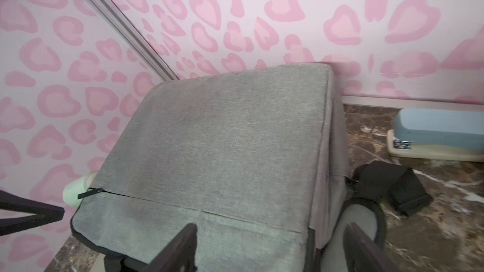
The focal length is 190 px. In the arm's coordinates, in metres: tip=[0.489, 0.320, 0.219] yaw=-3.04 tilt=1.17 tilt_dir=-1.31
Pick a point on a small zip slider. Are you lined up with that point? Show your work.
Small zip slider: at (93, 191)
Spot straight below the gripper: (309, 260)
Error right in the image ~ -0.349 m
Error up in the image ~ 0.097 m
Image right, in the arm's axes = (cos(yaw), sin(yaw)) = (cos(-3.04), sin(-3.04)) = (-0.995, -0.101)
Image up, in the arm's axes = (-sin(yaw), cos(yaw)) = (0.101, -0.995)
Move = error right * image right + error up * image up = -0.349 * (-0.995, -0.101) + 0.097 * (0.101, -0.995) = (0.357, -0.061) m
Goal = tip + move = (0.489, 0.320) + (0.357, -0.061) = (0.846, 0.259) m
Length of the move = sqrt(0.357**2 + (-0.061)**2) = 0.362 m
Lined up (within 0.02 m)? 0.362 >= 0.02, so no
